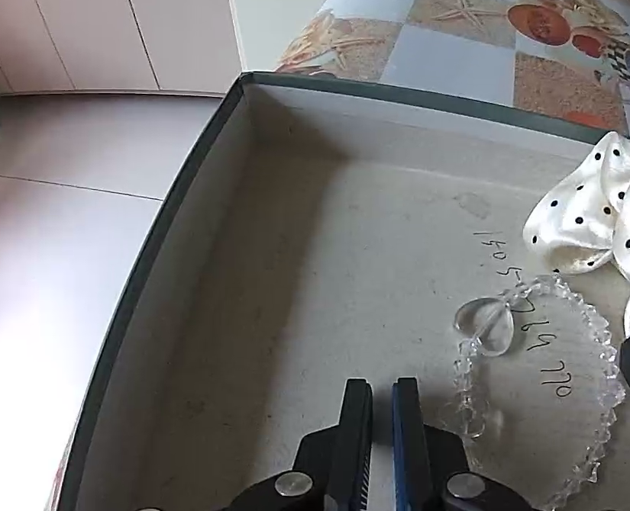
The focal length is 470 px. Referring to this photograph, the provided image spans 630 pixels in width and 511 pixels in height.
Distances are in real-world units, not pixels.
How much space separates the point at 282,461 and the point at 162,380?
40 millimetres

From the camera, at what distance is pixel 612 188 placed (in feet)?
0.381

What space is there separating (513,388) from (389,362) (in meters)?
0.037

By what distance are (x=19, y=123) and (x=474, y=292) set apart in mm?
1448

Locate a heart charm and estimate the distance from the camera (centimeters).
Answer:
(486, 327), 13.4 centimeters

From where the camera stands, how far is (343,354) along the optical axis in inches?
5.26

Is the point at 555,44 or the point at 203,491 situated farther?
the point at 555,44

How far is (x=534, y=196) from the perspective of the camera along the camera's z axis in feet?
0.531

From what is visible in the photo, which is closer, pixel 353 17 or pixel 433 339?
pixel 433 339

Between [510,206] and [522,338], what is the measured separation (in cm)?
5.3

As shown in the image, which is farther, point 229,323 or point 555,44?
point 555,44

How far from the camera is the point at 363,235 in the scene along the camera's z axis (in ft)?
0.512

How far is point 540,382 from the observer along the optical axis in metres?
0.123

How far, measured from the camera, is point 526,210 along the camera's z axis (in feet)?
0.519

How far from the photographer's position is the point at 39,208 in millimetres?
977

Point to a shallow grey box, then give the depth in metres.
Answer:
[227,119], 0.147 metres

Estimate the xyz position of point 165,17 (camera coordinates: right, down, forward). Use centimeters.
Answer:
(-31.4, -47.2, 82.8)

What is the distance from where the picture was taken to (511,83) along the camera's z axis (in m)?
0.205

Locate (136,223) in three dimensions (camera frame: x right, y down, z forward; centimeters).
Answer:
(-36.7, -6.7, 91.5)
